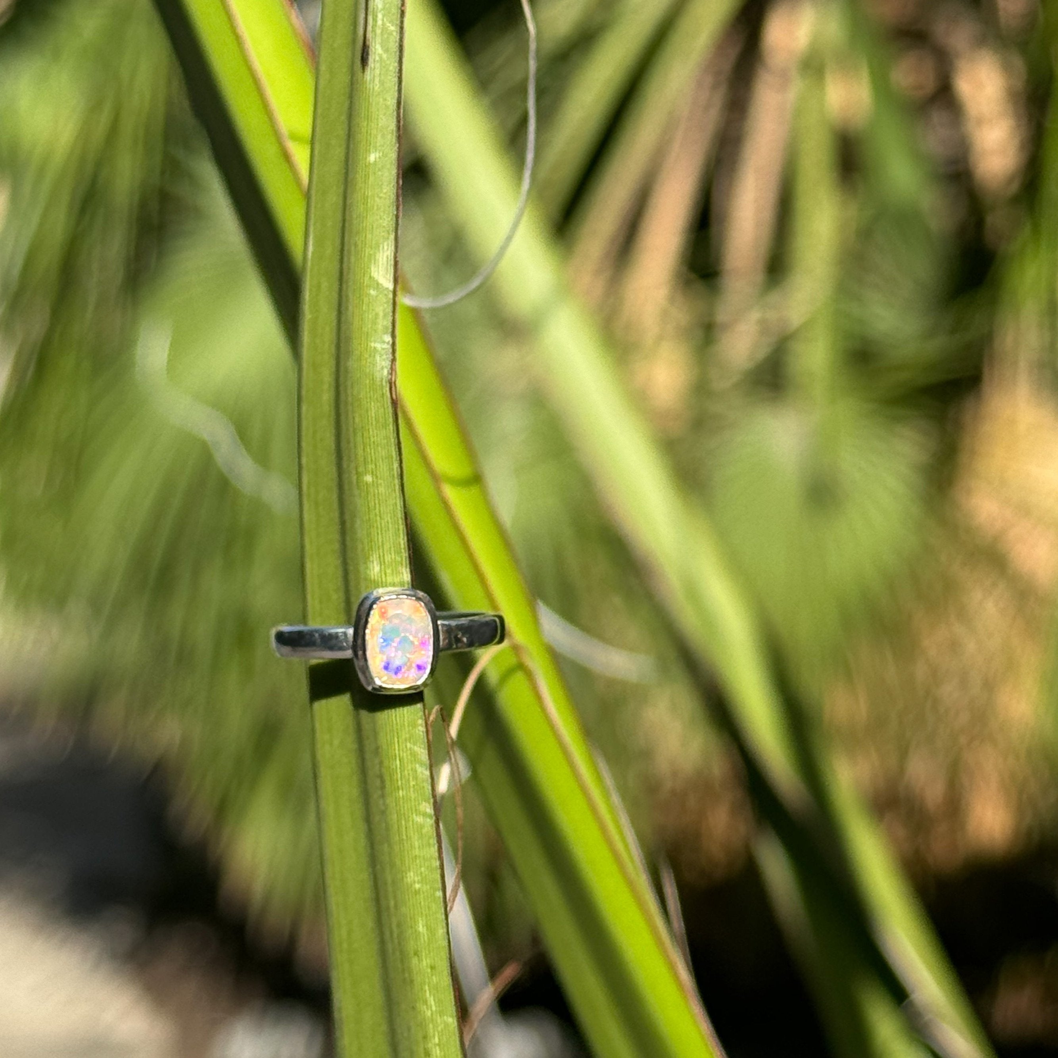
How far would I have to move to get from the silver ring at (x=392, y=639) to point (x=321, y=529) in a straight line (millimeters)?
Best guess: 12 mm.
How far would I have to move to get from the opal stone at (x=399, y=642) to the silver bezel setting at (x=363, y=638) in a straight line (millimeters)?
Best guess: 3 mm.
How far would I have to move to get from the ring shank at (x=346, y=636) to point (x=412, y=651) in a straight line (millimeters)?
Best guess: 6 mm.
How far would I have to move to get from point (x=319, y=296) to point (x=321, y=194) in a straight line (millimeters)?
Best guess: 9 mm.
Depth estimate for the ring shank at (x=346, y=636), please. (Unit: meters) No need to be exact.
It's roughly 0.17 m from the lens.
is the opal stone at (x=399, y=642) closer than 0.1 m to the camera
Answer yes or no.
No
